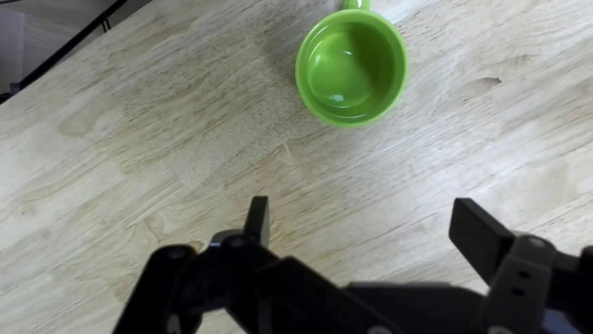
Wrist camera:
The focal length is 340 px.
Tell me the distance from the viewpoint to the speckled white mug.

no speckled white mug in this image

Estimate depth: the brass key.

no brass key in this image

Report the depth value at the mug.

13.3 inches

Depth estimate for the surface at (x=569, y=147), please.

14.1 inches

